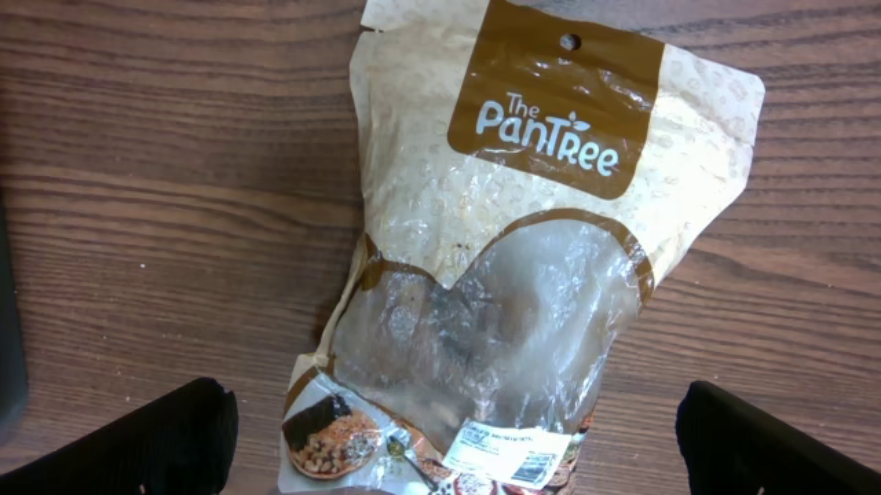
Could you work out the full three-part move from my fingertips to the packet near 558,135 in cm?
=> Should be 4.2 centimetres to the right, 3.8 centimetres up and 9.2 centimetres forward.
